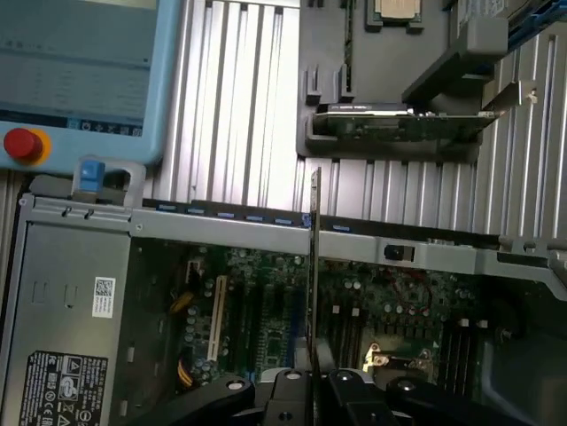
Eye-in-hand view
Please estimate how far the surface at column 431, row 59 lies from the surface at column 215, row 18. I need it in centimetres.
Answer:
~24.9 centimetres
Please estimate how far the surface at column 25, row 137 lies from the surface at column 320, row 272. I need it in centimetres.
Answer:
~32.0 centimetres
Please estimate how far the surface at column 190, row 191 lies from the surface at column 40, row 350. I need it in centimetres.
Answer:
~21.0 centimetres
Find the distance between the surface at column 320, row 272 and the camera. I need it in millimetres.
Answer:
~375 millimetres
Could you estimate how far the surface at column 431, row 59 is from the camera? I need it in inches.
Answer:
~15.4 inches
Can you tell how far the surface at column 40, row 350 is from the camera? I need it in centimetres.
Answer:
~21.9 centimetres
